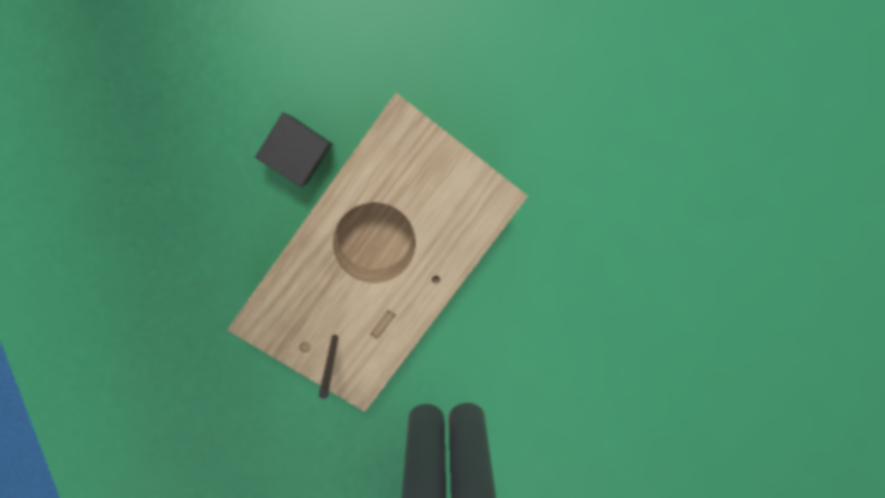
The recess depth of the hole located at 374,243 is 0.03 metres.
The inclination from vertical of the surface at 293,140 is 90°.
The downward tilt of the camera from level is 76°.
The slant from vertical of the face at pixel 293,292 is 90°.
